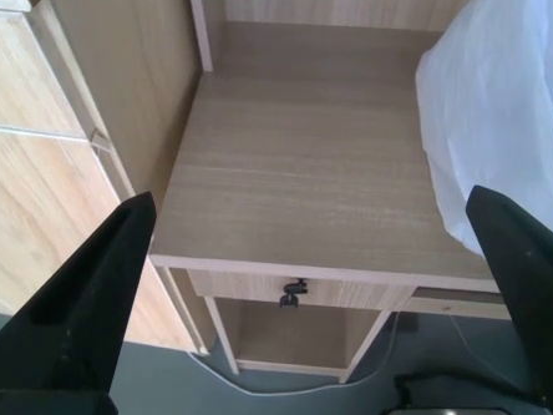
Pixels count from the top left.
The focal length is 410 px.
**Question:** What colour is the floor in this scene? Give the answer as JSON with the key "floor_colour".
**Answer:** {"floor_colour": "grey"}

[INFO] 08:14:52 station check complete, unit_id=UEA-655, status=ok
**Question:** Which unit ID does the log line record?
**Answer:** The log line records the unit ID UEA-655.

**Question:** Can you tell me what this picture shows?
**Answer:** Seen from above between two black gripper fingers, a wooden desk or cabinet with a mostly clear top has a white plastic-looking bag on its right side and a small black item at its front edge.

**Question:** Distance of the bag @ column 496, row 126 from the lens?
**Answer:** About 406 mm from the camera.

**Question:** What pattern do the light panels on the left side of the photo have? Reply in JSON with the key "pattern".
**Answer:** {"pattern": "wood grain"}

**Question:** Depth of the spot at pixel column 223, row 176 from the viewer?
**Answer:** Approximately 523 mm.

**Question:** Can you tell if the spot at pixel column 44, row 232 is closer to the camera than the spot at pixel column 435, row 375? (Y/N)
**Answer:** Y.

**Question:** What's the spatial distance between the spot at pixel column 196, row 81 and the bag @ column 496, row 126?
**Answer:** Roughly 435 mm in a straight line.

